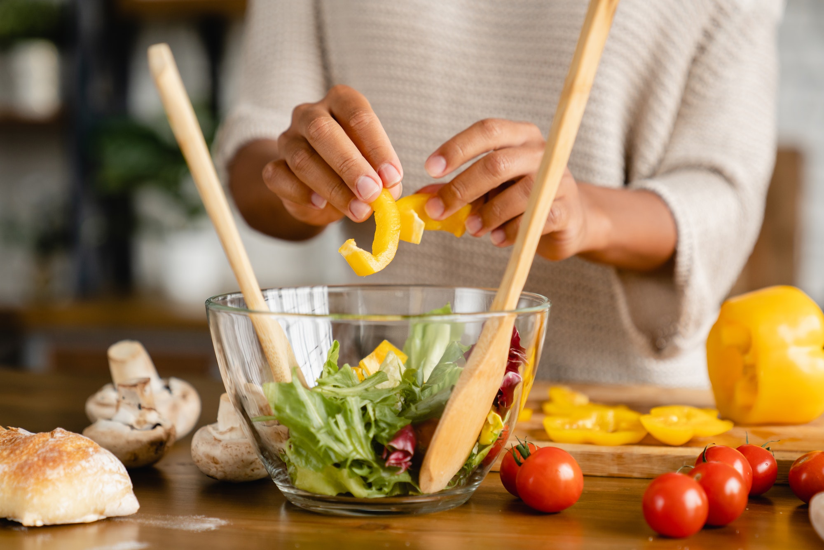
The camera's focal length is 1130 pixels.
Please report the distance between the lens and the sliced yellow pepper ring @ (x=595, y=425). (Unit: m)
0.801 m from the camera.
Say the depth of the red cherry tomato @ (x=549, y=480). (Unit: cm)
Looks like 64.6 cm.
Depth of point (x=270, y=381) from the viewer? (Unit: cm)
It's about 65.3 cm away.
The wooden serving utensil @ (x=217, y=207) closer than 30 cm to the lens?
no
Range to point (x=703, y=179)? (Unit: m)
Somewhere near 1.057 m.
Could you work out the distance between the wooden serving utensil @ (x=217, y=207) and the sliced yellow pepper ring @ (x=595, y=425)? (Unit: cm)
Around 32.6 cm, point to point.
